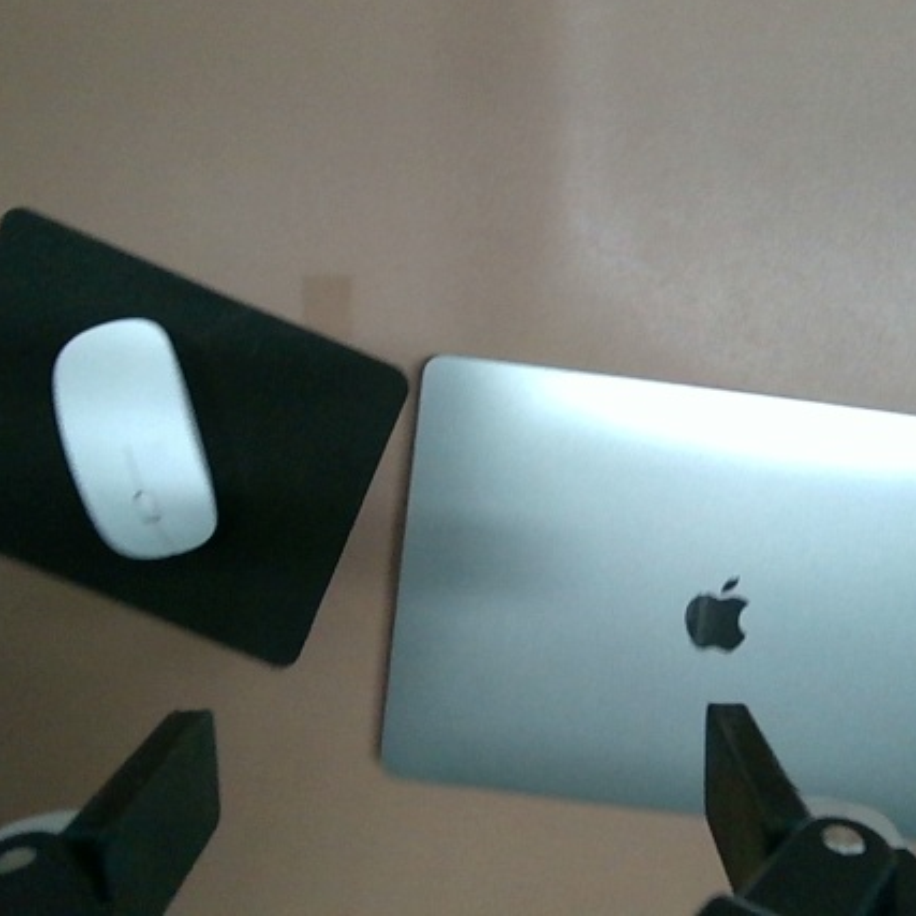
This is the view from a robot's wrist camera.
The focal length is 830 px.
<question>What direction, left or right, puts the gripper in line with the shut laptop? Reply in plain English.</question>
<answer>Measured against the claw, the shut laptop lies right.</answer>
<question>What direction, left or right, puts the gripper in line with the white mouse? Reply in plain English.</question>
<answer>Measured against the claw, the white mouse lies left.</answer>
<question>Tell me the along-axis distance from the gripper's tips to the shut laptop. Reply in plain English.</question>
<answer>Along the tool axis, the shut laptop sits beyond the tool tip by 23.0 centimetres.</answer>
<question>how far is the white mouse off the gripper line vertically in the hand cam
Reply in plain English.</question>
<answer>Viewed through the wrist-mounted camera, the white mouse is displaced vertically from the gripper's boresight by 3.2 centimetres up.</answer>
